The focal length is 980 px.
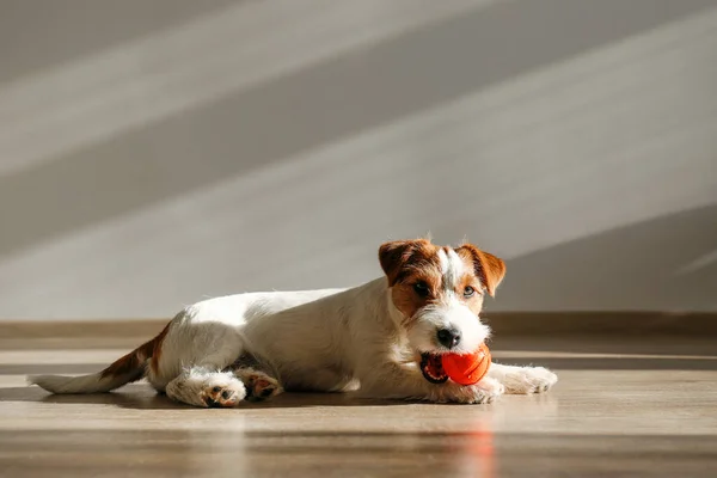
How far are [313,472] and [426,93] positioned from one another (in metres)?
3.53

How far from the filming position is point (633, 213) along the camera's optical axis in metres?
4.95

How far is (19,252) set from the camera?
518 centimetres

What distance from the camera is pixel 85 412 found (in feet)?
8.36

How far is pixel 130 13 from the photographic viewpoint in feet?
16.9

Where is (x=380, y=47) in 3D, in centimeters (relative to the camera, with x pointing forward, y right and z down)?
(507, 11, -99)

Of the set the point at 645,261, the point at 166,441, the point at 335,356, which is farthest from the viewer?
the point at 645,261

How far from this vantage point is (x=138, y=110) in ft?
17.0

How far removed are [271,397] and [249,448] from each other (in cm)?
78

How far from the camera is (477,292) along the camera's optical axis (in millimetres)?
2652

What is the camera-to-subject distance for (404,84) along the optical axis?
507 centimetres

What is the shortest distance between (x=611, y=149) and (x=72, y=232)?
111 inches

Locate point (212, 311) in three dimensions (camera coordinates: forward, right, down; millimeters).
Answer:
(2943, -438, 216)

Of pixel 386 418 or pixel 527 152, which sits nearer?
pixel 386 418

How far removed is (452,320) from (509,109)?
274 centimetres

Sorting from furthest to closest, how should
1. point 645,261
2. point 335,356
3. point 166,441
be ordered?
point 645,261, point 335,356, point 166,441

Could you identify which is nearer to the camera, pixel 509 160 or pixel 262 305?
pixel 262 305

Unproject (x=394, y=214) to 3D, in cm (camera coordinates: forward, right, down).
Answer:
(505, 19, -13)

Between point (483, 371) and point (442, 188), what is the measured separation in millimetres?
2515

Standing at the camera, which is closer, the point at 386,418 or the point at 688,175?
the point at 386,418

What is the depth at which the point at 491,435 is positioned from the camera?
83.1 inches

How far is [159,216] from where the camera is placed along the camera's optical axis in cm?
514

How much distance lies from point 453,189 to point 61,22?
225cm
